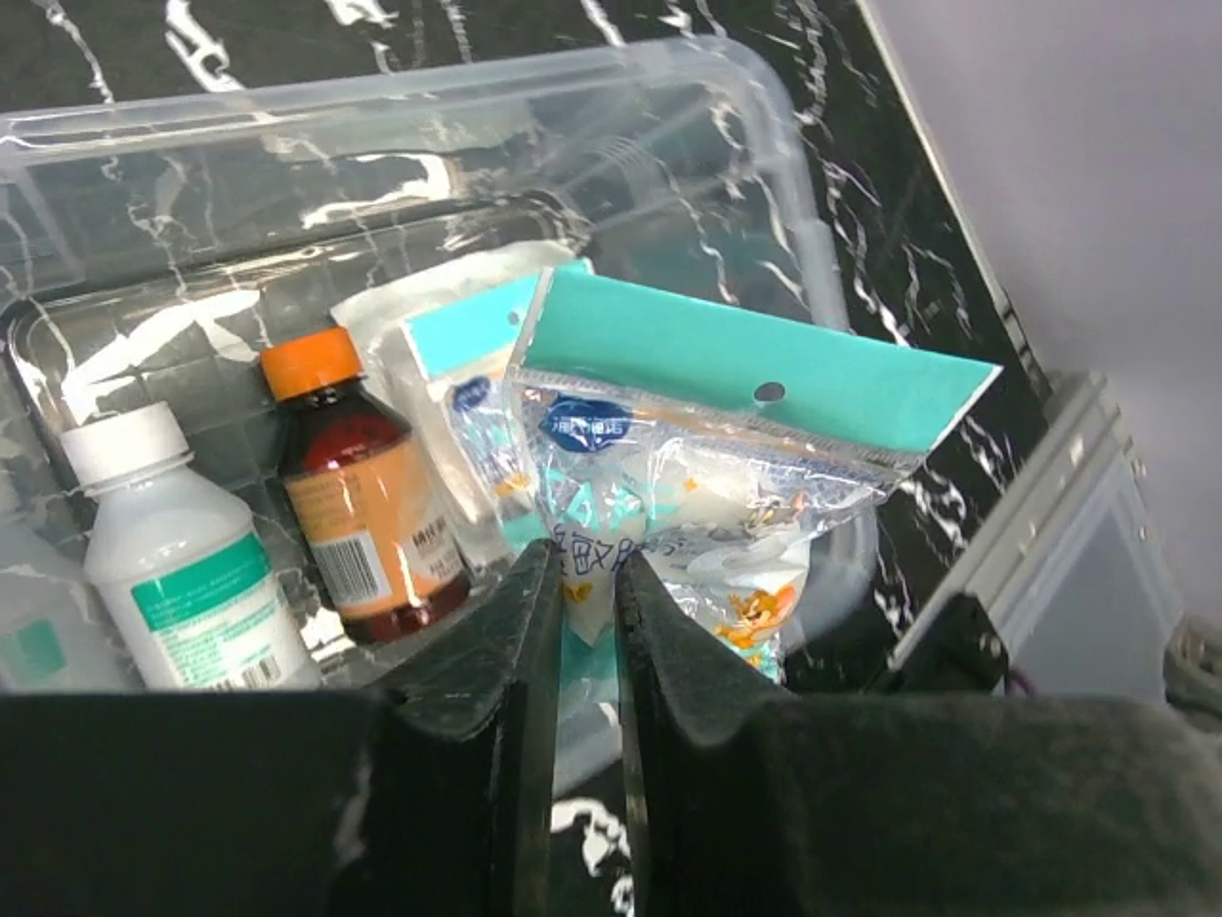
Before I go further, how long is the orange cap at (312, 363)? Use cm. About 2.7cm.
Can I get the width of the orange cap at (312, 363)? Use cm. About 1.6cm.
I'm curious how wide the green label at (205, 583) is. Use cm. About 1.3cm.
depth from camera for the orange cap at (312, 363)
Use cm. About 22.7cm.
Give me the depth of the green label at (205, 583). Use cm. About 20.7cm.
